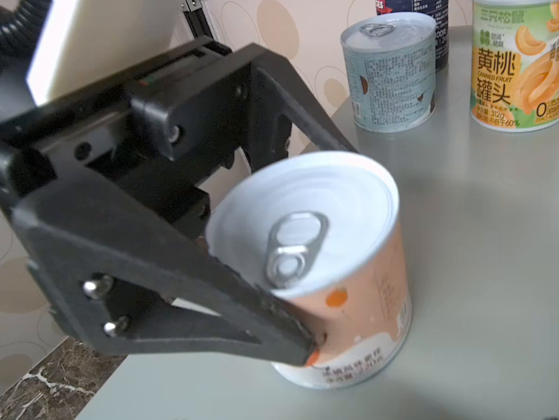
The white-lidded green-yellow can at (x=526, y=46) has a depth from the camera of 200 millimetres.
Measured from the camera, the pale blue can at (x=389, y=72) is 257 millimetres away.
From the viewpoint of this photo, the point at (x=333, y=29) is 656 millimetres away.
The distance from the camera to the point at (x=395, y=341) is 137 millimetres.
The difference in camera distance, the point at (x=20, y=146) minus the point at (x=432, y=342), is -21 millimetres.
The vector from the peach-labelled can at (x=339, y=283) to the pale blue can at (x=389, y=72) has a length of 199 millimetres.
